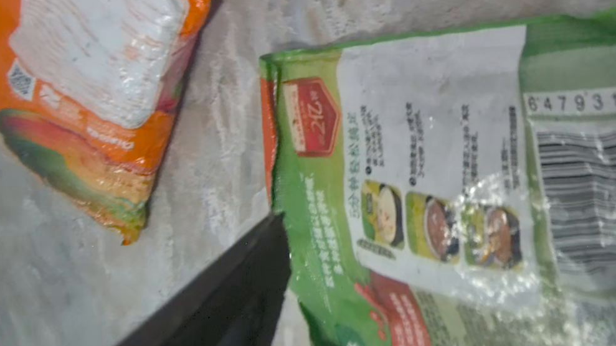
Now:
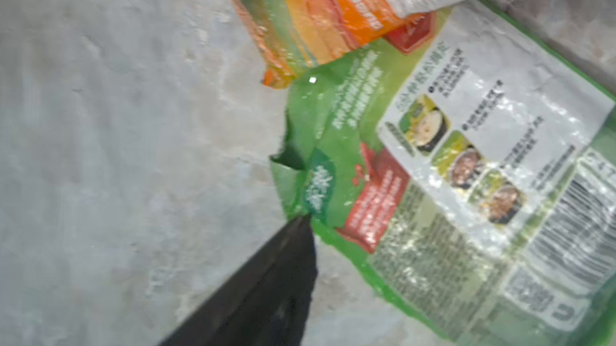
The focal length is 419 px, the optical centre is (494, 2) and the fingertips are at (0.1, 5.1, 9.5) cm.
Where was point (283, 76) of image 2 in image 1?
[123, 229]
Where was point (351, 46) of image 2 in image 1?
[140, 172]
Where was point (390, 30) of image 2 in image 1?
[145, 146]
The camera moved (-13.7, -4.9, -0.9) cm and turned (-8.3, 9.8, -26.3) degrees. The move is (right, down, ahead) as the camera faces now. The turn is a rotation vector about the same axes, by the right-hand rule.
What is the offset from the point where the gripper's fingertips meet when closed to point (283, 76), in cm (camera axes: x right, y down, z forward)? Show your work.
Match in image 1: (123, 229)
Lens distortion: small
Without the rotation = (123, 229) rotated by (8.3, -9.8, 26.3) degrees = (-72, -35)
Disparity in x = -72 - 283 = -355 px
Pixels from centre = -72 - 494 = -566 px
Depth = (focal length * move right - pixels from centre * move ahead) / disparity = (419 * (-13.7) - (-566) * (-0.9)) / (-355) = (-5740.3 - 509.4) / (-355) = -6249.7 / (-355) = 17.6 cm
Right of the camera ~ -8.8 cm
Down from the camera ~ 2.9 cm
Offset = (right, down, depth) - fingertips = (-8.8, 2.9, 17.6) - (0.1, 5.1, 9.5) = (-8.9, -2.2, 8.1) cm
Between the fingers? no
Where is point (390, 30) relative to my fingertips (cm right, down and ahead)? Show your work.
Match in image 1: (145, 146)
Lens distortion: small
Without the rotation = (145, 146) rotated by (8.3, -9.8, 26.3) degrees = (-12, -111)
Disparity in x = -12 - 390 = -402 px
Pixels from centre = -12 - 494 = -506 px
Depth = (focal length * move right - pixels from centre * move ahead) / disparity = (419 * (-13.7) - (-506) * (-0.9)) / (-402) = (-5740.3 - 455.4) / (-402) = -6195.7 / (-402) = 15.4 cm
Right of the camera = (x - centre x) * depth / focal length = (390 - 494) * 15.4 / 419 = -3.8 cm
Down from the camera = (y - centre y) * depth / focal length = (30 - 2) * 15.4 / 419 = 1.0 cm
Offset = (right, down, depth) - fingertips = (-3.8, 1.0, 15.4) - (0.1, 5.1, 9.5) = (-3.9, -4.1, 5.9) cm
Between the fingers? no
